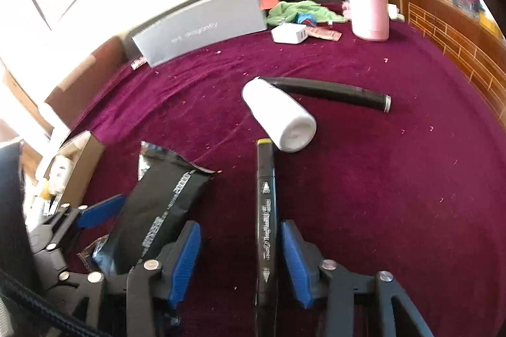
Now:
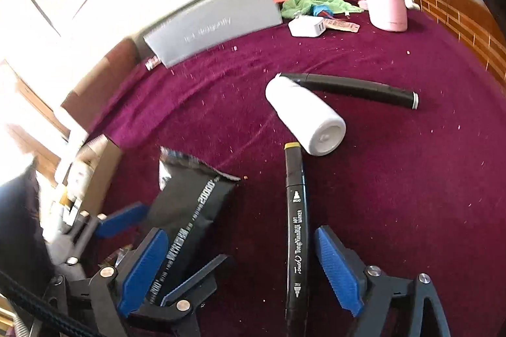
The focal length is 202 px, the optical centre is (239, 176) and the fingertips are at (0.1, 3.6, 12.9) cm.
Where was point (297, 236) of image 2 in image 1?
[266, 224]
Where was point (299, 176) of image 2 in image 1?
[269, 169]
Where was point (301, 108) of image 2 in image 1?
[276, 107]
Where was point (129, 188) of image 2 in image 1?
[109, 181]
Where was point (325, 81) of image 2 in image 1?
[300, 85]
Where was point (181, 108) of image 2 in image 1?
[163, 106]
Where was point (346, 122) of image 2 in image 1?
[317, 121]
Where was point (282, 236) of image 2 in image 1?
[252, 227]
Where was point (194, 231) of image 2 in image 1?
[169, 219]
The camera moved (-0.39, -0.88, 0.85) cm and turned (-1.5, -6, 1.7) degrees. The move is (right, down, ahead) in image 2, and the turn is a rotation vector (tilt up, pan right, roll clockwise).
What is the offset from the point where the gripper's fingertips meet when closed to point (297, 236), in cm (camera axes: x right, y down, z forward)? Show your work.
Match in image 1: (266, 224)
Lens distortion: too large to triangulate
Depth ≈ 10.3 cm
Right of the camera ≈ 3.2 cm
Down from the camera ≈ 3.2 cm
From the fingertips = (right, down, depth) - fingertips = (3.2, 3.2, 10.3) - (0.1, 3.6, 12.9) = (3.1, -0.4, -2.6) cm
Would closing now pinch that exact spot? maybe
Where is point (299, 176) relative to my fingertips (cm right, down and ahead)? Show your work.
Match in image 1: (269, 169)
Lens distortion: small
Without the rotation = (269, 169) rotated by (1.5, 6, -1.7) degrees = (291, 162)
Shift in y = 162 - 176 = -14 px
Pixels from centre = 162 - 176 = -14 px
Depth = (focal length · move down - pixels from centre · move ahead) / shift = (202 · (-0.88) - (-14) · 0.85) / (-14) = (-177.76 - (-11.9)) / (-14) = -165.86 / (-14) = 11.8 cm
Right of the camera ≈ 3.7 cm
Down from the camera ≈ 0.0 cm
From the fingertips = (right, down, depth) - fingertips = (3.7, 0.0, 11.8) - (0.1, 3.6, 12.9) = (3.6, -3.6, -1.1) cm
Would closing now pinch that exact spot? no
